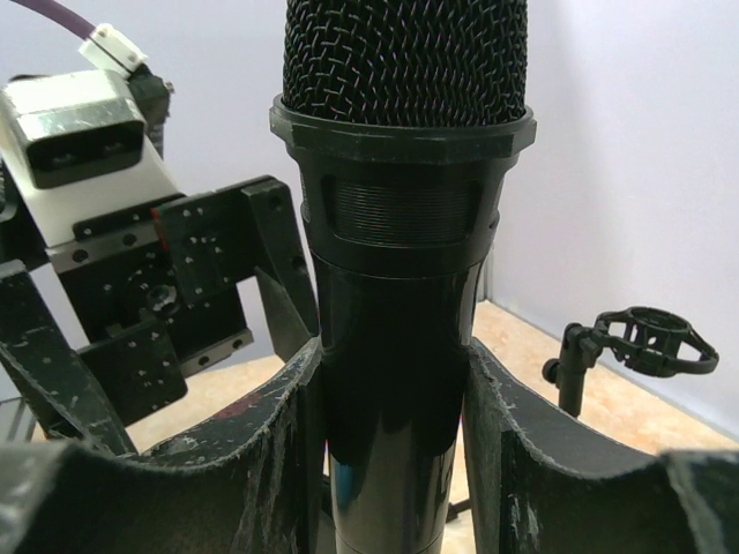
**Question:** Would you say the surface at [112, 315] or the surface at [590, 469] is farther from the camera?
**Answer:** the surface at [112, 315]

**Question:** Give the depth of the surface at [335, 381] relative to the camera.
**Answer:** 11.8 cm

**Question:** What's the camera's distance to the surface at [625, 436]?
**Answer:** 54.2 cm

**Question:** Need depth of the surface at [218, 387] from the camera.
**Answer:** 70.4 cm

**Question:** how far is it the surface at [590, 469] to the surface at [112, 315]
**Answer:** 23.9 cm

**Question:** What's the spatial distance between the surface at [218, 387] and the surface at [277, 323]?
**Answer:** 48.7 cm

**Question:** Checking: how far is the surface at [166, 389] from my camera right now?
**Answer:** 25.9 cm

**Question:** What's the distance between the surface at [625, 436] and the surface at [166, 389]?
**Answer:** 50.0 cm

